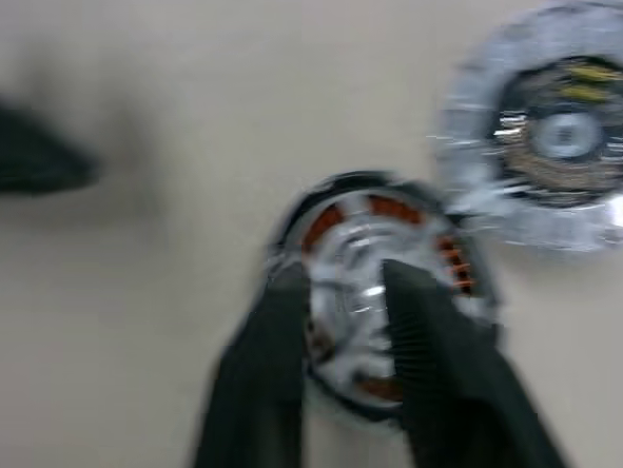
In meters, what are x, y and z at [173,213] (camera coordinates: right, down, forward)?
(-0.055, -0.008, 0.164)

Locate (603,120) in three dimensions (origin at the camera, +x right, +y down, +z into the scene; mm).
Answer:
(108, -42, 156)

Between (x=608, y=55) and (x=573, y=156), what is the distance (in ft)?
0.12

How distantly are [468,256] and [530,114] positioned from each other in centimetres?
5.9

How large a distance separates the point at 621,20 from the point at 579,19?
1.4cm

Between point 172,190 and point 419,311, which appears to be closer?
point 419,311

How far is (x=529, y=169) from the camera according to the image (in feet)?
0.53

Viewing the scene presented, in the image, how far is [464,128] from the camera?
164 mm

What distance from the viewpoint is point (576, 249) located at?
0.16 metres

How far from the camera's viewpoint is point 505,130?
162 mm

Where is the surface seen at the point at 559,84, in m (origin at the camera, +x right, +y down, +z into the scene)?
(0.093, -0.056, 0.158)

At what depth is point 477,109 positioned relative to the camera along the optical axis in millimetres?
163

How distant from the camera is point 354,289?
0.14 metres

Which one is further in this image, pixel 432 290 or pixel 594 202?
pixel 594 202

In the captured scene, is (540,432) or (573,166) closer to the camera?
(540,432)

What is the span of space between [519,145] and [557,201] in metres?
0.03

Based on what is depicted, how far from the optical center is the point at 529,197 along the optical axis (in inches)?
6.36

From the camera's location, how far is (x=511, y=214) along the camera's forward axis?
162mm

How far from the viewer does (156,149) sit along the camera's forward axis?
17.1 cm

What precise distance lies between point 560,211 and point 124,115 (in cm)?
17.8
